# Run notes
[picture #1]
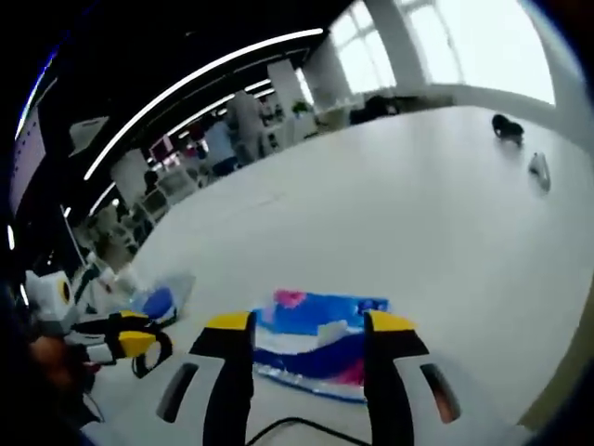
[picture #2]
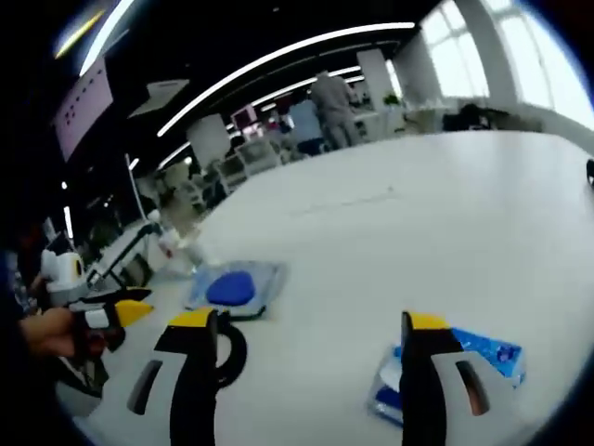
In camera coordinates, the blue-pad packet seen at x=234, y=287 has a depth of 31.1 cm.
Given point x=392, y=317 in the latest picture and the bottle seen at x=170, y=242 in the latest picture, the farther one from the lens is the bottle seen at x=170, y=242 in the latest picture.
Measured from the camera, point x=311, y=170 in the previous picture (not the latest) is 57.9 cm away.
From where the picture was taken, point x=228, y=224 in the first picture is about 48.1 cm away.
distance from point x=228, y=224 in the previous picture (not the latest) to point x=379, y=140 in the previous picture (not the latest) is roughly 57.3 cm
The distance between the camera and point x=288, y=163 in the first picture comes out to 73.2 cm.
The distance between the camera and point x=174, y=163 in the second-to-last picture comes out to 275.6 cm.
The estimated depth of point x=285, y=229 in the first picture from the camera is 36.9 cm.
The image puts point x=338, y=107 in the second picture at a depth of 217.2 cm.
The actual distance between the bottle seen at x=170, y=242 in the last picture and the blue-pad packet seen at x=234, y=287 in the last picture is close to 20.6 cm.
